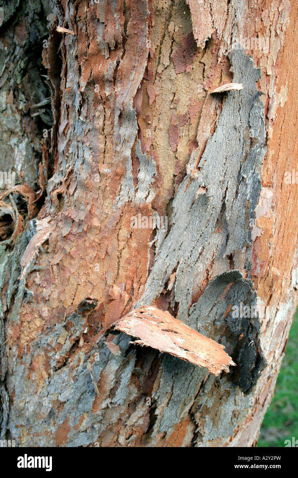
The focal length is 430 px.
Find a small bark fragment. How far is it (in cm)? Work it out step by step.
Pixel: (174, 339)
Edge pixels: (124, 316), (233, 365)
Apparent size = √((233 − 124)² + (365 − 316)²) = 120 px
Actual size ≈ 17.0 cm
Distance = focal length × actual size ÷ apparent size = 430 × 17.0 ÷ 120 = 60.9 cm
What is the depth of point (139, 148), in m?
0.635
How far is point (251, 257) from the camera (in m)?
0.639
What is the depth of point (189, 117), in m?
0.631
